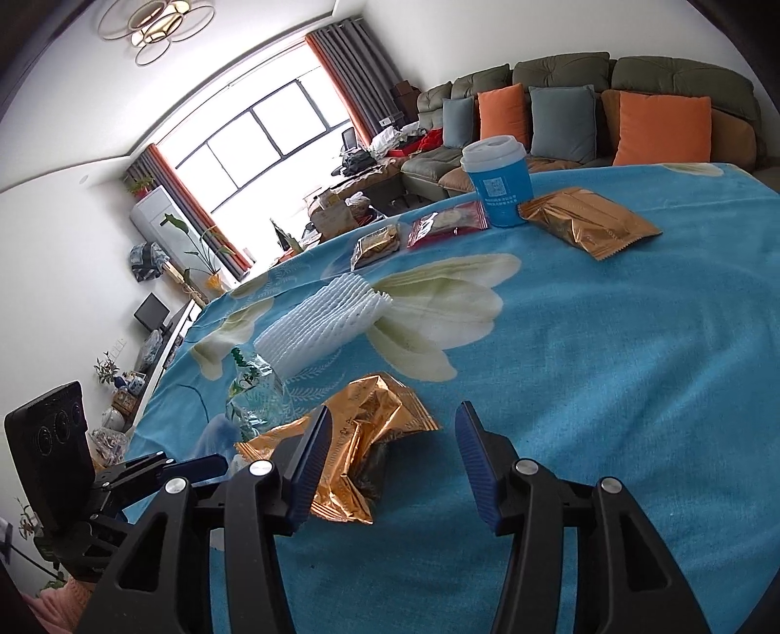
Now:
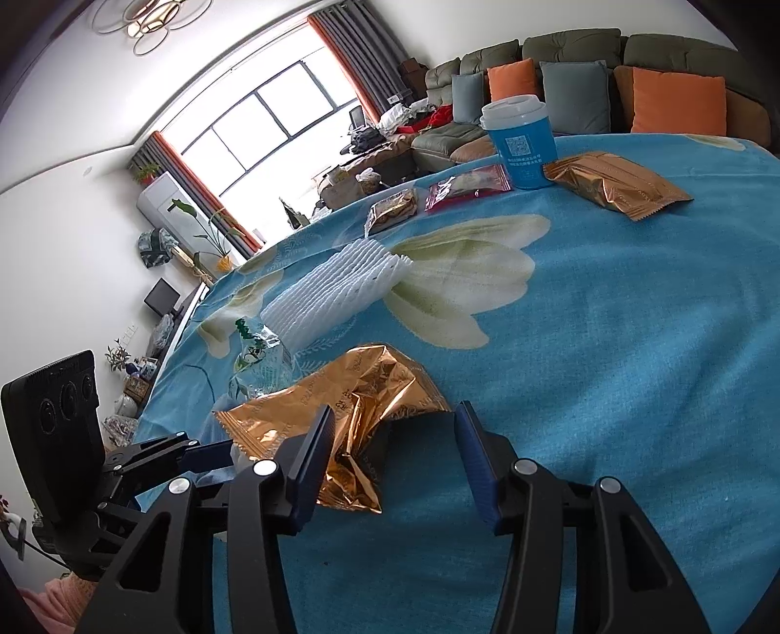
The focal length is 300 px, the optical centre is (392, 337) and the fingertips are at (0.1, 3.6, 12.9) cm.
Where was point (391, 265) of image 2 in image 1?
[373, 303]
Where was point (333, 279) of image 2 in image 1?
[321, 312]
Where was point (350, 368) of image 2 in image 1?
[351, 398]
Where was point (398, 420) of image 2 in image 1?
[388, 442]
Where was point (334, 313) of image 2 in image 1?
[321, 345]
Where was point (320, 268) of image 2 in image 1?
[308, 301]
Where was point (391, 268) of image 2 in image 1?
[373, 306]
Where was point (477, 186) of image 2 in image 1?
[457, 223]
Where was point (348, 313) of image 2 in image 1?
[334, 346]
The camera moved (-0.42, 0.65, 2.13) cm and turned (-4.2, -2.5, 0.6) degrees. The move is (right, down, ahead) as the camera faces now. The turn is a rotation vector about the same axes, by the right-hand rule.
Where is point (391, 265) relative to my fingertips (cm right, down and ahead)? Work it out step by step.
In image 1: (373, 303)
Lens distortion: small
With the camera's turn undone = (373, 303) rotated by (4.2, 2.5, -0.6) degrees = (386, 281)
Shift in y = 281 - 265 = 16 px
Pixels from centre = 281 - 337 = -56 px
Depth = (focal length * move down - pixels from centre * move ahead) / shift = (300 * 0.65 - (-56) * 2.13) / 16 = (195 - (-119.28)) / 16 = 314.28 / 16 = 19.6 cm
Right of the camera = (x - centre x) * depth / focal length = (391 - 392) * 19.6 / 300 = -0.1 cm
Down from the camera = (y - centre y) * depth / focal length = (265 - 337) * 19.6 / 300 = -4.7 cm
Offset = (right, down, depth) - fingertips = (-0.1, -4.7, 19.6) - (0.1, 3.6, 12.9) = (-0.2, -8.3, 6.7) cm
Between the fingers? no
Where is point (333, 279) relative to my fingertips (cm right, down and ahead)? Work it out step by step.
In image 1: (321, 312)
Lens distortion: too large to triangulate
Depth by eye ≈ 22.5 cm
Right of the camera ≈ -4.5 cm
Down from the camera ≈ -4.5 cm
Offset = (right, down, depth) - fingertips = (-4.5, -4.5, 22.5) - (0.1, 3.6, 12.9) = (-4.6, -8.1, 9.6) cm
Between the fingers? no
